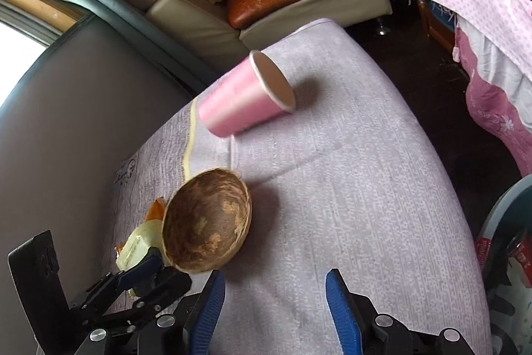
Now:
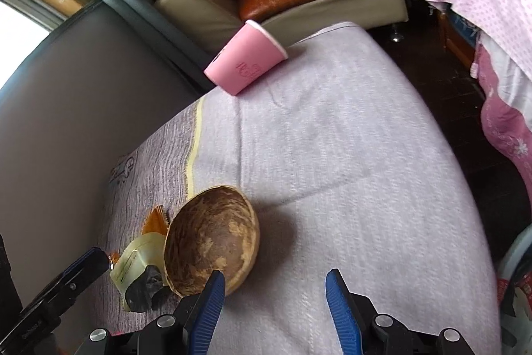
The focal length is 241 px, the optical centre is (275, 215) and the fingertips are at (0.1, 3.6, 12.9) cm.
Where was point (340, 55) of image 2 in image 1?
[314, 49]
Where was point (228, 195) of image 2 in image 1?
[221, 177]
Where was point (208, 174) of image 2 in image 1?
[202, 164]
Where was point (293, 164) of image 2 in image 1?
[274, 146]
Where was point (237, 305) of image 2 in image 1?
[230, 274]
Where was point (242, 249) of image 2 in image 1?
[235, 224]
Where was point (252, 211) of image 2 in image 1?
[245, 189]
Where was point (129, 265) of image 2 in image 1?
[133, 250]
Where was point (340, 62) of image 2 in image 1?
[315, 54]
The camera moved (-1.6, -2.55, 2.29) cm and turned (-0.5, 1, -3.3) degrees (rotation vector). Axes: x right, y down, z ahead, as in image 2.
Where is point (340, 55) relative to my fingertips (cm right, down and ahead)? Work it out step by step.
Match in image 1: (314, 49)
Lens distortion: too large to triangulate
Depth: about 22.2 cm
Right of the camera: about 7.3 cm
Down from the camera: about -18.2 cm
Offset = (right, down, depth) - fingertips = (7.3, -18.2, 22.2) - (0.1, 3.6, 12.9) = (7.2, -21.8, 9.3) cm
Between the fingers? no
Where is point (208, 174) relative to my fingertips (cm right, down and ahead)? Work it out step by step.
Match in image 1: (202, 164)
Lens distortion: too large to triangulate
Depth: about 25.6 cm
Right of the camera: about -7.4 cm
Down from the camera: about -4.5 cm
Offset = (right, down, depth) - fingertips = (-7.4, -4.5, 25.6) - (0.1, 3.6, 12.9) = (-7.5, -8.1, 12.7) cm
Between the fingers? no
